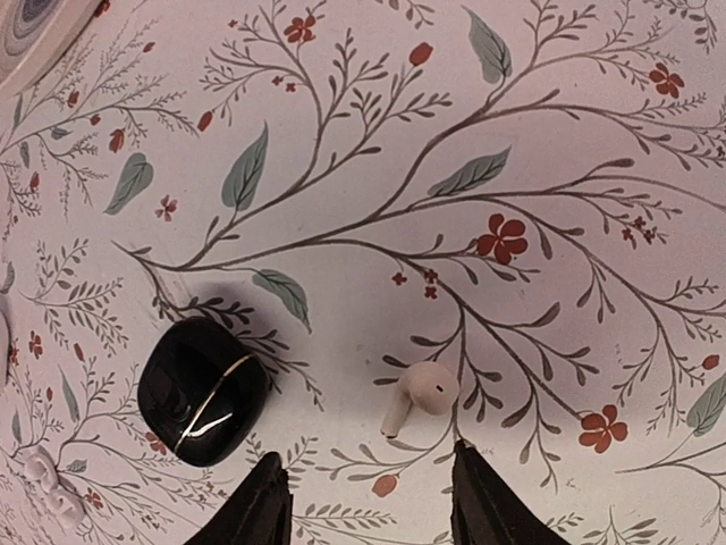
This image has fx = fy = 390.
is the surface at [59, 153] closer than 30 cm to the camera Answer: Yes.
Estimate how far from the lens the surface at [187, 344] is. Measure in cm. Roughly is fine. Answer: 12
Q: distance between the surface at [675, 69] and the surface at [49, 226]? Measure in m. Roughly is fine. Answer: 0.29
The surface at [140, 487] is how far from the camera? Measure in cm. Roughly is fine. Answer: 15
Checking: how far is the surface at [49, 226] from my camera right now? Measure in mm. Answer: 158
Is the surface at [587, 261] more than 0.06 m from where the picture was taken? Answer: Yes.
